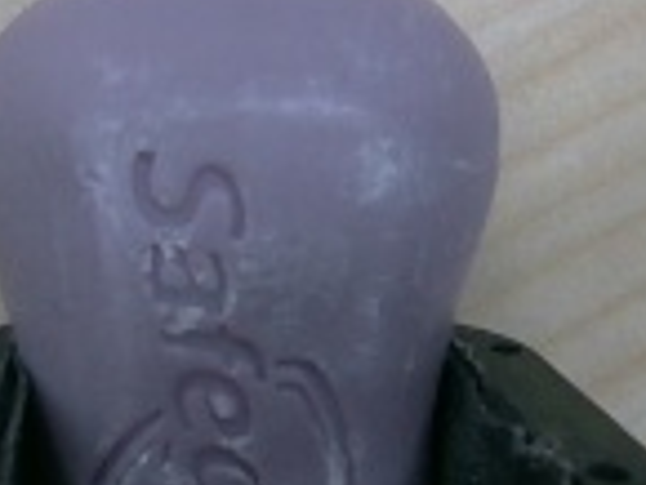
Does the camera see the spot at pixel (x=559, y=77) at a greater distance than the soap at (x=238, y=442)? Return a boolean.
true
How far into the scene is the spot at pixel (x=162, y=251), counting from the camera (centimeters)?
approximately 7.2 cm
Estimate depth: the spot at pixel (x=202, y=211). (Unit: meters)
approximately 0.072 m
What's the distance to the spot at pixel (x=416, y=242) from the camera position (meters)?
approximately 0.078 m
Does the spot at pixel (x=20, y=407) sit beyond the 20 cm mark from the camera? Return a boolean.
false
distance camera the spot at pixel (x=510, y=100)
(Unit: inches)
approximately 4.9 in
